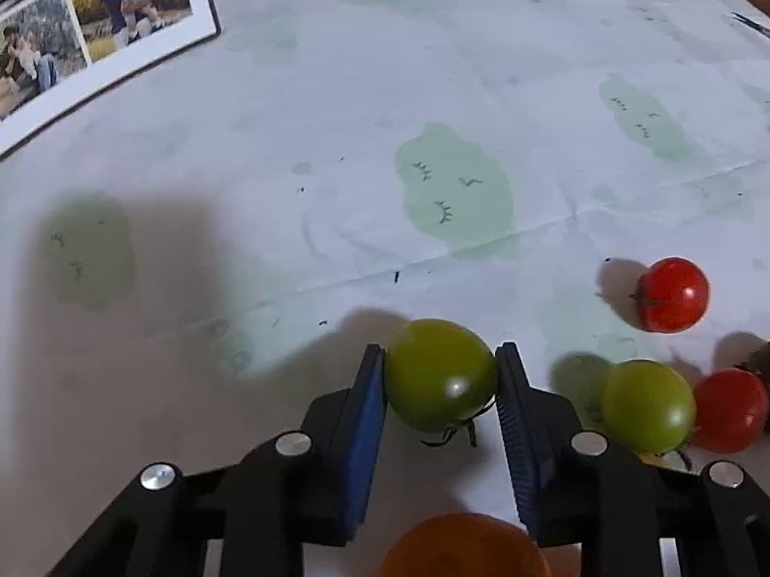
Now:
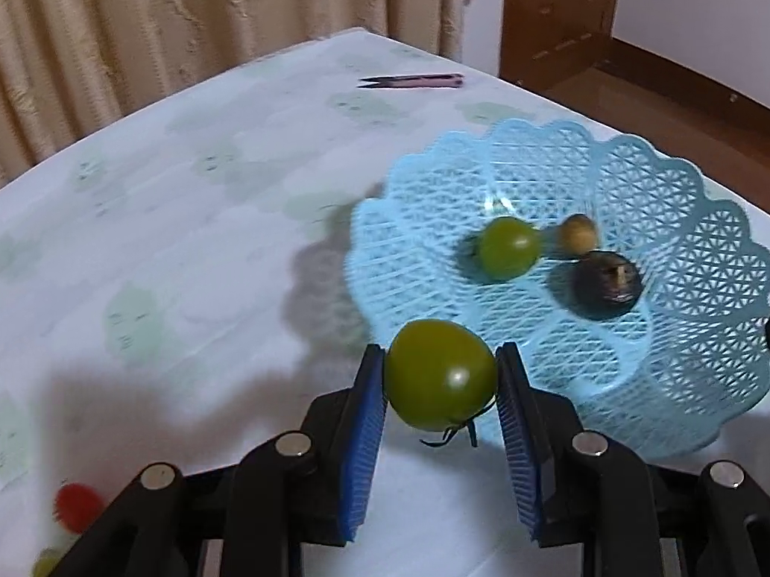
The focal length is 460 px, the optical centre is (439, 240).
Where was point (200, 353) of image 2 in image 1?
[735, 173]
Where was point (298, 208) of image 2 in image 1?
[752, 92]
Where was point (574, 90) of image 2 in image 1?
hidden
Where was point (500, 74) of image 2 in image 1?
hidden
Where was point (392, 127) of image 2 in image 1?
out of view
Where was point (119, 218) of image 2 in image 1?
[567, 14]
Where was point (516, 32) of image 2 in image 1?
hidden
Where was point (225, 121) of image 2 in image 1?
out of view
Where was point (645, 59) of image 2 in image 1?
out of view
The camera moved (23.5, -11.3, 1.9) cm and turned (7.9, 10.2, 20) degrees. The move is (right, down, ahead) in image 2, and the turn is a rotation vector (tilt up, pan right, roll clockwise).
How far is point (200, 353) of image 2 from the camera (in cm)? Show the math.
Same point in image 1: (735, 173)
Lens distortion: too large to triangulate
Estimated depth ≈ 22.1 cm
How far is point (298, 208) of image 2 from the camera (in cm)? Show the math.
Same point in image 1: (752, 92)
Lens distortion: too large to triangulate
Estimated depth ≈ 30.5 cm
